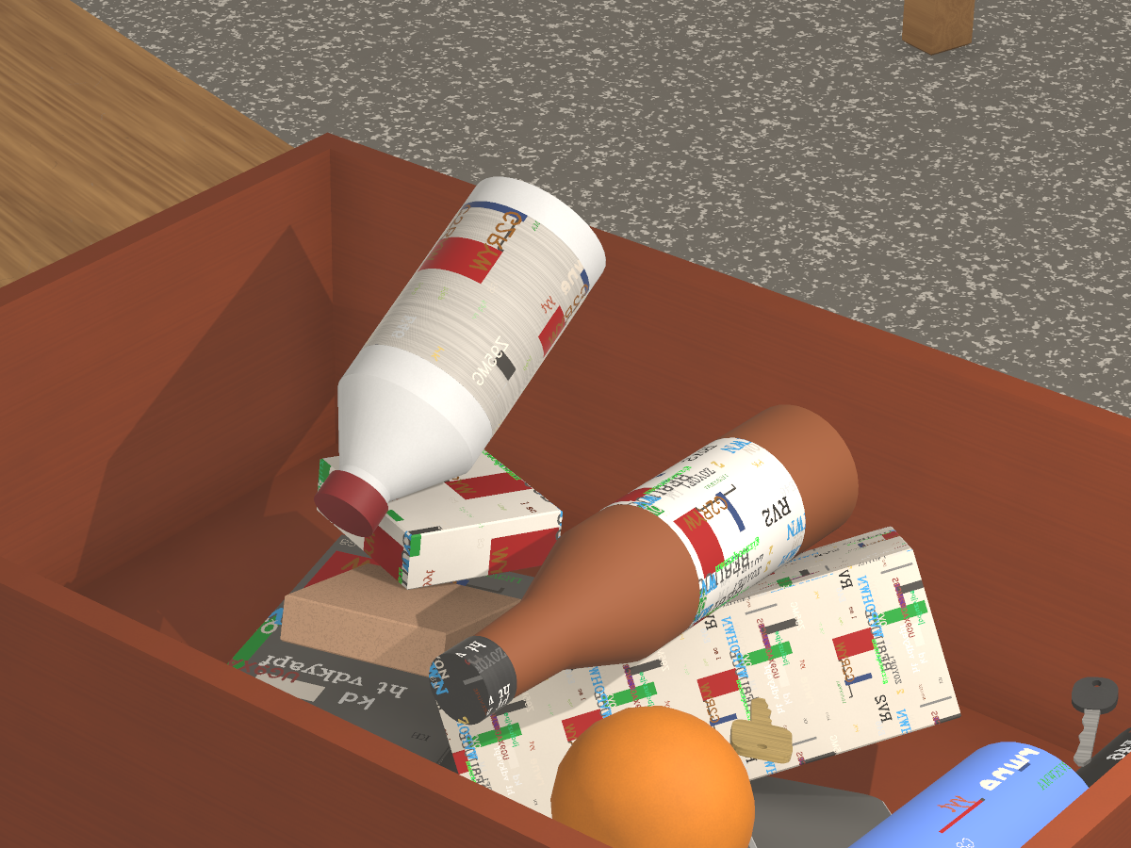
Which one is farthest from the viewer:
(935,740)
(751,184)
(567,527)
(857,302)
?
(751,184)

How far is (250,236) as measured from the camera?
5.524 ft

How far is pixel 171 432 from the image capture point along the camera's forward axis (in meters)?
1.68

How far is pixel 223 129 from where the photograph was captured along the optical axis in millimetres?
2140

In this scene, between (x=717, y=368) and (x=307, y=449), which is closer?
(x=717, y=368)

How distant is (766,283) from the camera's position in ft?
11.10

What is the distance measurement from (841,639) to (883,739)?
4.6cm

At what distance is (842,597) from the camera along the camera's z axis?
4.678ft

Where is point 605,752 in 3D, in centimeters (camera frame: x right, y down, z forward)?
(1.5, 12.4, 130.8)

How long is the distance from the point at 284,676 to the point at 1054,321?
1.89 metres

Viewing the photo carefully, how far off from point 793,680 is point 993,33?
2.60m

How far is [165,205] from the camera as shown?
2.04 m

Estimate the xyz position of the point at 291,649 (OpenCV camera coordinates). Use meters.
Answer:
(-0.123, 0.102, 1.558)

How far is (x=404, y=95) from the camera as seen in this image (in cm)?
376.4

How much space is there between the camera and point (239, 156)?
210.5 cm

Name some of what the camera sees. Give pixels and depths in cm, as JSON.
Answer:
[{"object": "bottle", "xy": [660, 560], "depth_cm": 137.7}, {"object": "box", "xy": [387, 618], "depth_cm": 145.6}]

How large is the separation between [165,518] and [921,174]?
2013 millimetres

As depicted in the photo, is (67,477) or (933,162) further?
(933,162)
